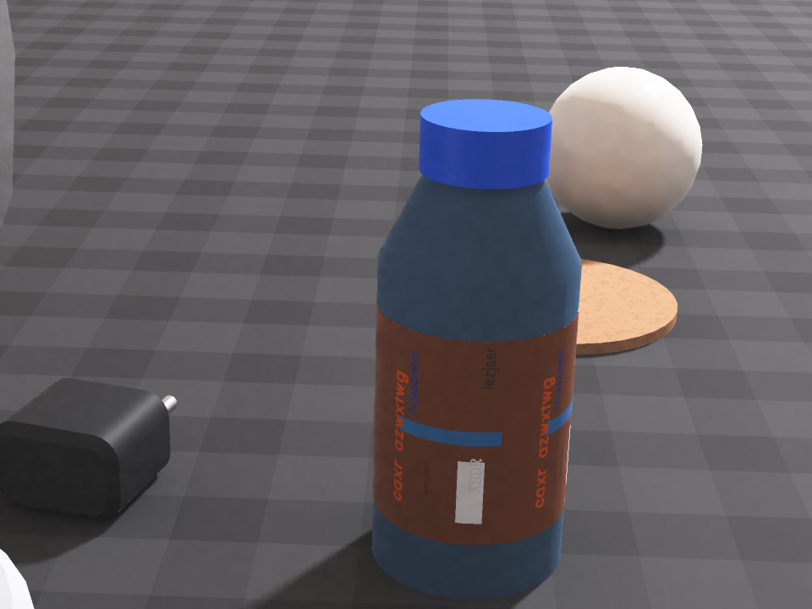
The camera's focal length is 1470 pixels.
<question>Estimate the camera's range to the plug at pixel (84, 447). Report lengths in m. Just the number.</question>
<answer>0.373</answer>
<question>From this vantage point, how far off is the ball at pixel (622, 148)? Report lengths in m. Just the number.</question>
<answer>0.577</answer>
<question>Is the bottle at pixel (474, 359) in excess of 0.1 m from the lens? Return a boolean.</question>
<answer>True</answer>
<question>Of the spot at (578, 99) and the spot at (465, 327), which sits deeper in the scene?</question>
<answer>spot at (578, 99)</answer>
